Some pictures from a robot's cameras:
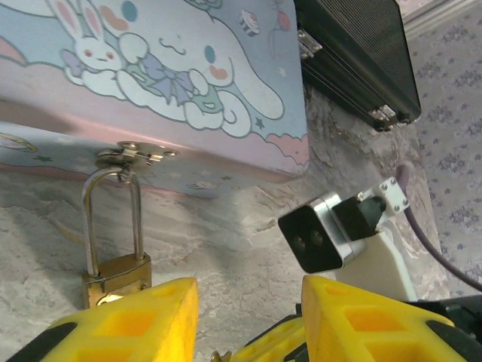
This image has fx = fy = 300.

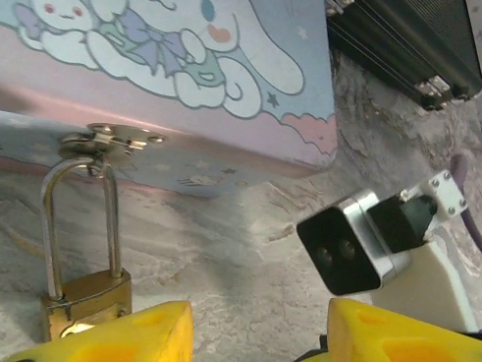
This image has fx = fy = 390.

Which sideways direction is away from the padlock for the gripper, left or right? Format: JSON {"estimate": "right"}
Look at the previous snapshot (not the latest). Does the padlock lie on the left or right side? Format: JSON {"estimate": "left"}
